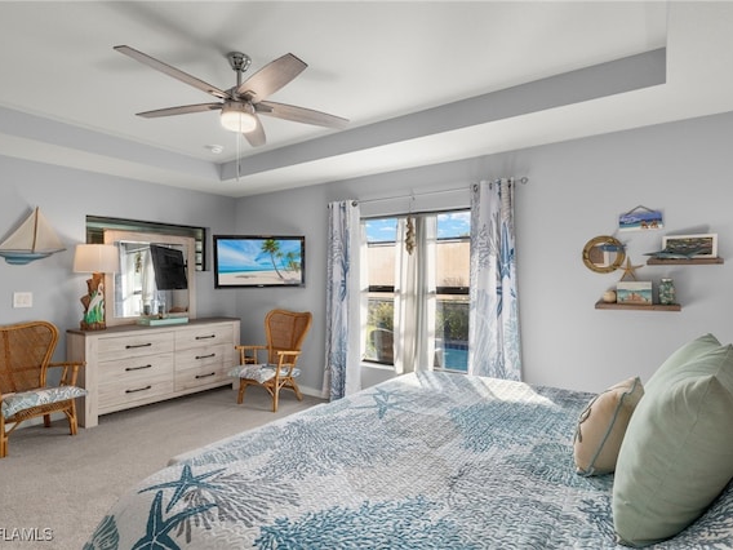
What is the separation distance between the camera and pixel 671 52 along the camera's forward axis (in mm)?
2047

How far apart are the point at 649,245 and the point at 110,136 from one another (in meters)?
4.61

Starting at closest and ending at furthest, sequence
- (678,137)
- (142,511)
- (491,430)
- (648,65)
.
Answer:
(142,511) → (491,430) → (648,65) → (678,137)

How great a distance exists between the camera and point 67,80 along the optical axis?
289 cm

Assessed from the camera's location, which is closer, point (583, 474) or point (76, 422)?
point (583, 474)

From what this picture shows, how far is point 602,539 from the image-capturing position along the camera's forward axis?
104 centimetres

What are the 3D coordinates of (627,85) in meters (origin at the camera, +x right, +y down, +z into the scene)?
(1.56, -1.13, 2.49)

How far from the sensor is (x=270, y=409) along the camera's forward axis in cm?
442

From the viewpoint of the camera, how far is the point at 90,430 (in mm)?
3875

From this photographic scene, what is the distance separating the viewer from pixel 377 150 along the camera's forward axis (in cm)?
369

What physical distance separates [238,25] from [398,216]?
2500 mm

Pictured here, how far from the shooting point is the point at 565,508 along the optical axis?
1201mm

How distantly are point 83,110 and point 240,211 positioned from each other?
2548mm

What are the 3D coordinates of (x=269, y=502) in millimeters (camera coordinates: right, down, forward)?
(-286, 669, 1258)

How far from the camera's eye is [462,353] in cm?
412

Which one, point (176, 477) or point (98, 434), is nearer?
point (176, 477)

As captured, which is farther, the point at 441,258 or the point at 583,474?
the point at 441,258

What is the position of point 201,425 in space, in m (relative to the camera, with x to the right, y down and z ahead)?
(-1.53, 1.40, 3.99)

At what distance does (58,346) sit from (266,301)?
218 centimetres

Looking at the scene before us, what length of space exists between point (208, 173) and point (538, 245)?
11.7ft

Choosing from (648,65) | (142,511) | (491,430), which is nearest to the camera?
(142,511)

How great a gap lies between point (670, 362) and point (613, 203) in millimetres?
2045

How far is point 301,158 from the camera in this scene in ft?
13.6
